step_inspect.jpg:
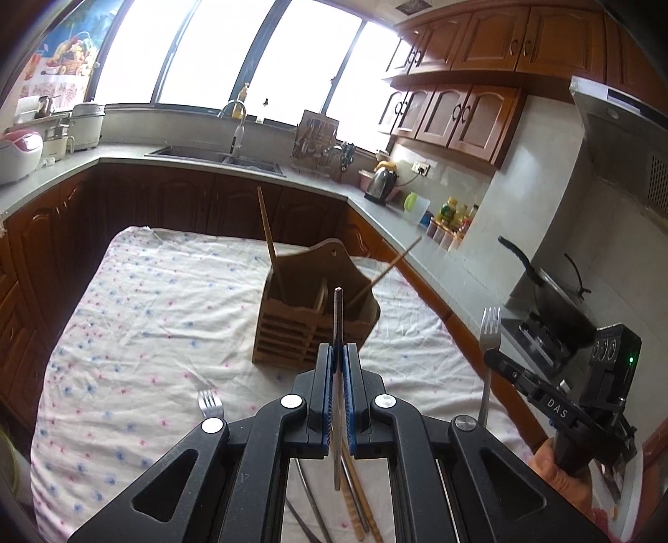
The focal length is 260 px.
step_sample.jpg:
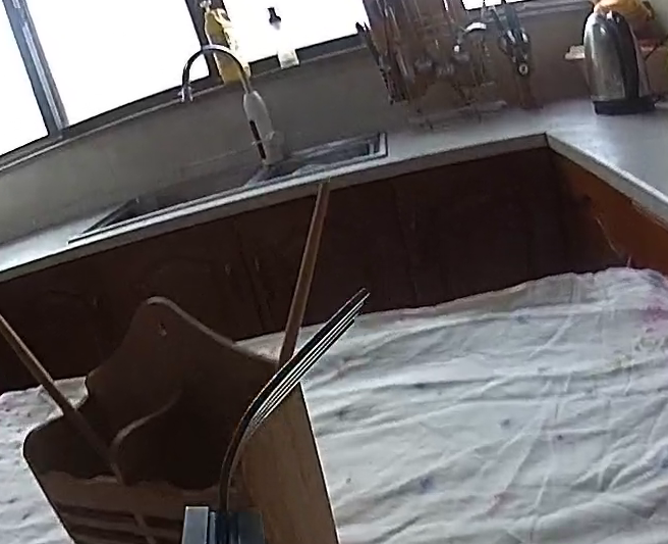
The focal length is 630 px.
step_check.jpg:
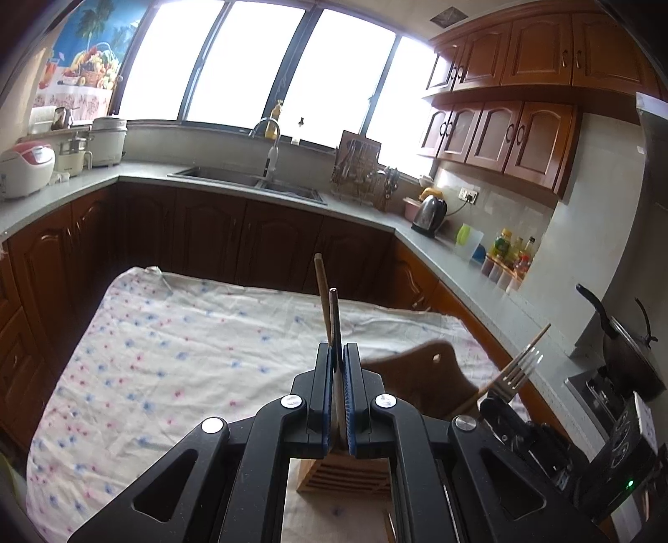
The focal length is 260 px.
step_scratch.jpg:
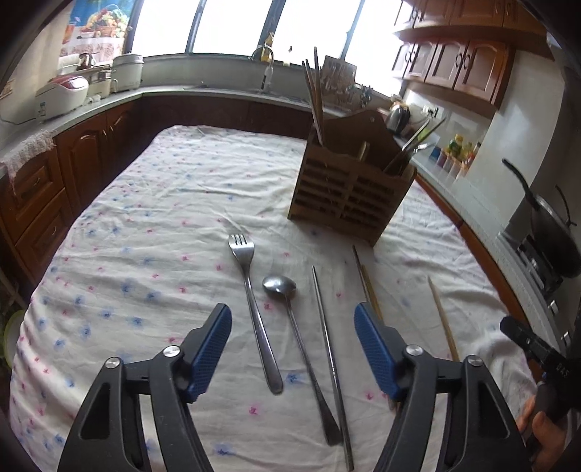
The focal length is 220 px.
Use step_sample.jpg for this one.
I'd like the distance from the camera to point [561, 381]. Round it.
Approximately 46 cm
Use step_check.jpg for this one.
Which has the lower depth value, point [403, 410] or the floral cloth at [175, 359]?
Point [403, 410]
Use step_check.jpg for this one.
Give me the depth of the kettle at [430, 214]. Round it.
Approximately 152 cm
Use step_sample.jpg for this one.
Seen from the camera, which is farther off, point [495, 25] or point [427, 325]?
Point [495, 25]
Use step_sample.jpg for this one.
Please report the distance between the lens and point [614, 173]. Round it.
Approximately 82 cm
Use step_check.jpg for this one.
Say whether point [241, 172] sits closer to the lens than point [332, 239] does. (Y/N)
N
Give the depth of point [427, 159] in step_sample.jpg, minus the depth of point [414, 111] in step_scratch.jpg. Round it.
-38 cm
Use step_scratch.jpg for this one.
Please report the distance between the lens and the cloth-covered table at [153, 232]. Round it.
Approximately 25 cm
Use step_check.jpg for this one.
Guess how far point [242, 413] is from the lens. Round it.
Approximately 25 cm
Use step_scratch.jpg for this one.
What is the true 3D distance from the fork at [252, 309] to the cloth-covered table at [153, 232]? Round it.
Approximately 16 cm
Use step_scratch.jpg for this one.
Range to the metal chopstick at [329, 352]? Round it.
Approximately 19 cm
